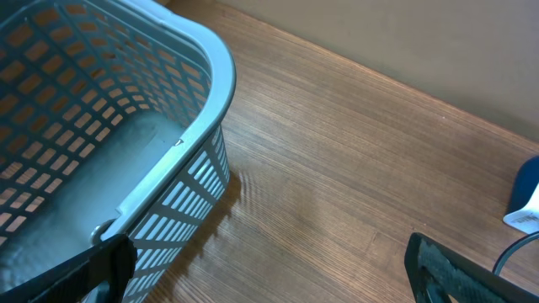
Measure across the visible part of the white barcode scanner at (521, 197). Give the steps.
Actual size ≈ 10.0 cm
Opposite edges: (521, 167), (521, 230)
Apparent size = 230 - 167 = 63 px
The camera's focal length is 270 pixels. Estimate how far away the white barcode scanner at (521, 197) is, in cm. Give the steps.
Distance from the camera = focal length × actual size / apparent size = 270 × 10.0 / 63 = 42.9 cm
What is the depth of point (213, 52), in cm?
22.5
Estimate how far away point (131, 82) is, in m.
0.428
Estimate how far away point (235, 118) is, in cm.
52.9
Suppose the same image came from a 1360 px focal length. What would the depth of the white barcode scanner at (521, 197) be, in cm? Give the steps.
Distance from the camera = focal length × actual size / apparent size = 1360 × 10.0 / 63 = 215.9 cm
